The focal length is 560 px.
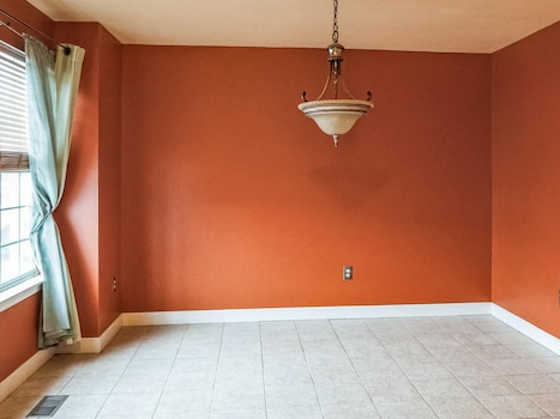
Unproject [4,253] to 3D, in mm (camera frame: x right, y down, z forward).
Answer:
(-1683, 269, 3529)

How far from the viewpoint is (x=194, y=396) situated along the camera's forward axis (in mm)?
3247

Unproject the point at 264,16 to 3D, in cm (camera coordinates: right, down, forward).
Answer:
(-10, -133, 387)

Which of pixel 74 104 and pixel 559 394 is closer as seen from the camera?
pixel 559 394

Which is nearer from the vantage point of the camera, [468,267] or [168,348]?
[168,348]

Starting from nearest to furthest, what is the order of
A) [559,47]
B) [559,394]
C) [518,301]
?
[559,394] < [559,47] < [518,301]

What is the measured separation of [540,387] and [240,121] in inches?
121

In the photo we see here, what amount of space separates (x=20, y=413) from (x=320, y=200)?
2.79 metres

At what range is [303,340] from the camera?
4.31 metres

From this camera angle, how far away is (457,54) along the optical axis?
16.1ft

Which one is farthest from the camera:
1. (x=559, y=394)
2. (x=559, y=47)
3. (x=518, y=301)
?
(x=518, y=301)

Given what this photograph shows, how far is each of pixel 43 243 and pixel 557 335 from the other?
3.63m

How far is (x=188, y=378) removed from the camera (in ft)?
11.6

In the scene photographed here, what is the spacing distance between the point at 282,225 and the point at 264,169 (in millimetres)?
515

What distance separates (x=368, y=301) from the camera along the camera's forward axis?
497cm

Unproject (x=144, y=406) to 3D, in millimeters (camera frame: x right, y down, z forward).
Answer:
(-746, 1091, 3123)

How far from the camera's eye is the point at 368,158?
4.91 metres

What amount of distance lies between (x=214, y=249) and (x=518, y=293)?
260 cm

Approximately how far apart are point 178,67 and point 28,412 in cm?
292

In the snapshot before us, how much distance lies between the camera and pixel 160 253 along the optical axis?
485cm

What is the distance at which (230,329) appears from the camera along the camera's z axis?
4.64 m

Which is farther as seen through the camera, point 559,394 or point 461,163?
point 461,163

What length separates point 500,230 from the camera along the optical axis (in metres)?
4.85
